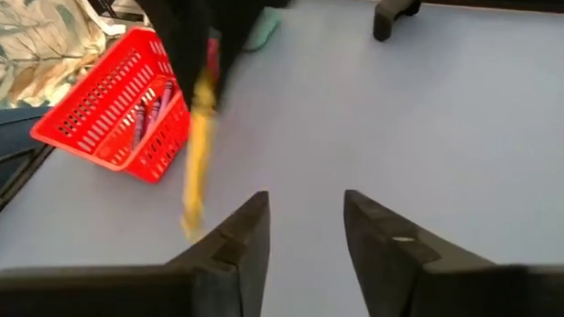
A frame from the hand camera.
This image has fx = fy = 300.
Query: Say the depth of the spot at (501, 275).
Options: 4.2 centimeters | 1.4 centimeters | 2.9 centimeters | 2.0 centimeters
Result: 4.2 centimeters
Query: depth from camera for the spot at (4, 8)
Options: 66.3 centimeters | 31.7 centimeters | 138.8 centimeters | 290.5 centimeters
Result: 138.8 centimeters
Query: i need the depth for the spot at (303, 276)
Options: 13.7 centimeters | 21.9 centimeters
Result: 21.9 centimeters
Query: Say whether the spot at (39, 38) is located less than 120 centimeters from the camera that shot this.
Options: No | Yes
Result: No
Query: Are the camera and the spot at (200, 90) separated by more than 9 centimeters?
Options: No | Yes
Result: Yes
